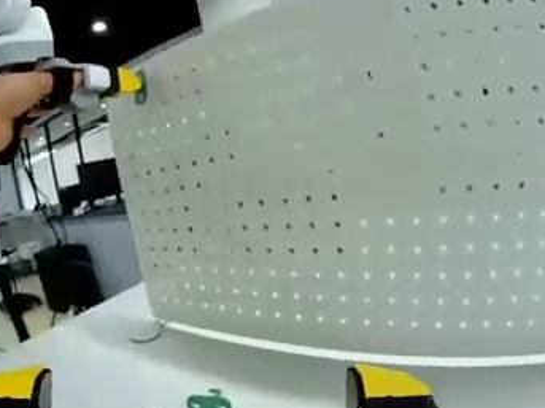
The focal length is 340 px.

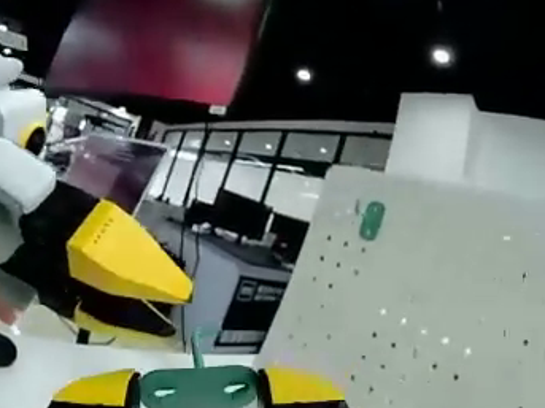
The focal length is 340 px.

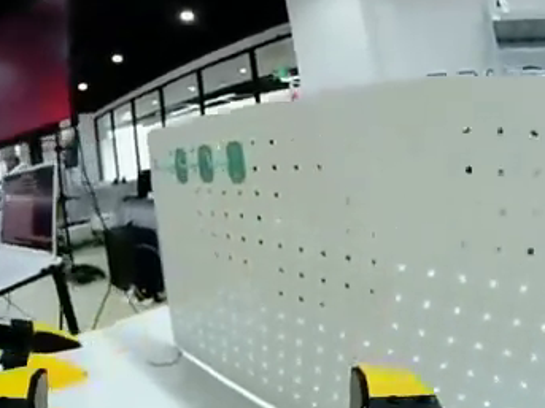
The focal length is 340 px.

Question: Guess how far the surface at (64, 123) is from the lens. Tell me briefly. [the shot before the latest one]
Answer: 481.4 centimeters.

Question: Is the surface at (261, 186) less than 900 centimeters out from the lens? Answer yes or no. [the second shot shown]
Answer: Yes.

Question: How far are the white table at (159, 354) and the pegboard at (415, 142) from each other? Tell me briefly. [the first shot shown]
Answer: Somewhere around 38.1 centimeters.

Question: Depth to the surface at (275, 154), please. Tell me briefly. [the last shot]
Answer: Roughly 31.6 centimeters.

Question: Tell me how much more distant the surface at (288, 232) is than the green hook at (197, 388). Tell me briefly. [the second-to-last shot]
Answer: The surface at (288, 232) is farther by 393.5 centimeters.

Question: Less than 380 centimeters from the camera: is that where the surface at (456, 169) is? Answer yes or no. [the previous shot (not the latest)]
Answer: Yes.

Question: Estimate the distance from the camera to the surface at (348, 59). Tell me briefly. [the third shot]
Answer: 243.2 centimeters or so.

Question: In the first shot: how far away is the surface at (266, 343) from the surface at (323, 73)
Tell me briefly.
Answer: approx 31.2 centimeters

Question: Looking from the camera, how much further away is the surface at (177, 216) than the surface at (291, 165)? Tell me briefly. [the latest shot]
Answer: by 14.2 centimeters

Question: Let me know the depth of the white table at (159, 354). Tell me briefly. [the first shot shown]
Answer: It's about 38.4 centimeters away.

